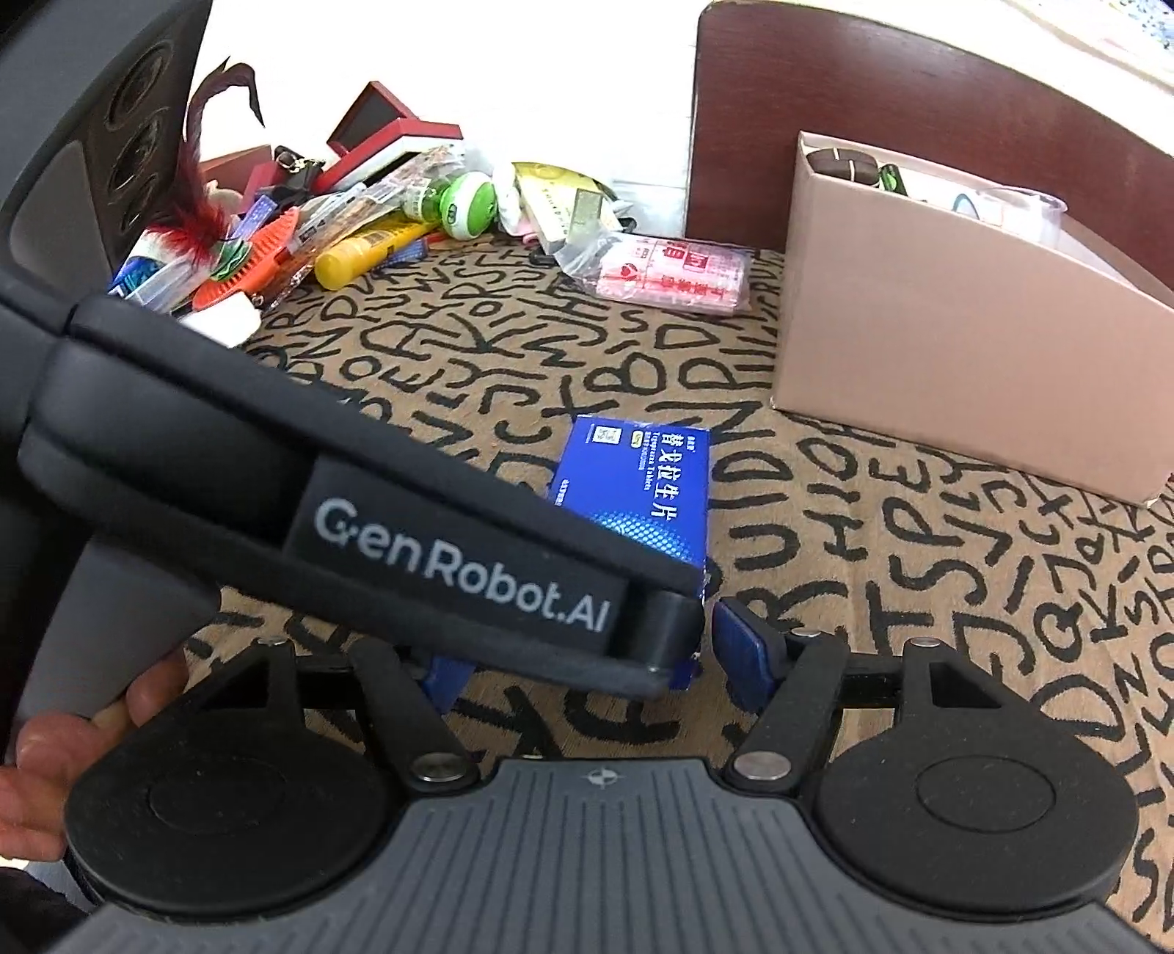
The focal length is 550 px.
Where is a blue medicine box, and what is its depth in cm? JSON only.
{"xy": [637, 478], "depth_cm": 18.7}
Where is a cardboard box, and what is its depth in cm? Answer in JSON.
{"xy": [931, 326], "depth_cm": 20.7}
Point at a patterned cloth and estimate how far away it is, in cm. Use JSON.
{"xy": [870, 538], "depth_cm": 20.0}
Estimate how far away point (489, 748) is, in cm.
13.6
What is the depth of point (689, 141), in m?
0.452
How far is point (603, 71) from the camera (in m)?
0.425
